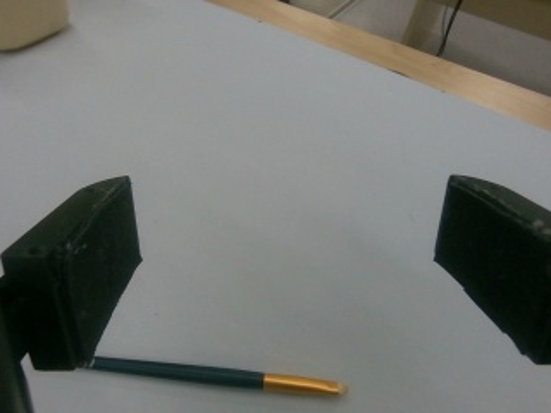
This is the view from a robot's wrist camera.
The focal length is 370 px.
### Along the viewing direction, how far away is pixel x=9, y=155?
About 10 in

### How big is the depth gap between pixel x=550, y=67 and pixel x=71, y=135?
About 60 in

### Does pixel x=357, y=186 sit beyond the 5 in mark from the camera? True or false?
True

